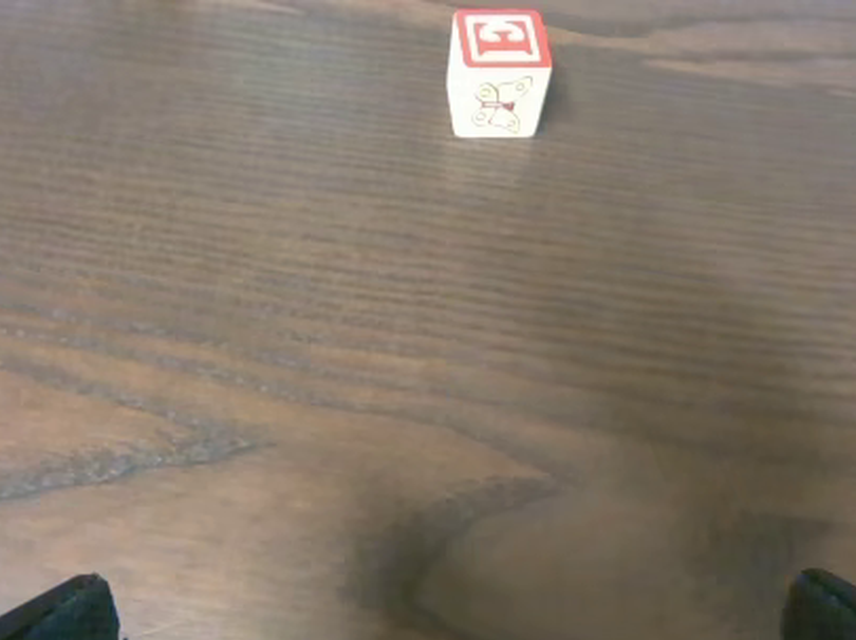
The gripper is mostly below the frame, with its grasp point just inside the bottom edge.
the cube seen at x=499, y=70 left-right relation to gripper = right
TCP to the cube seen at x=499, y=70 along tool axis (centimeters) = 17.2
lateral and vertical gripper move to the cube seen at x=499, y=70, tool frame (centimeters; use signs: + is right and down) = [1.8, -7.0]
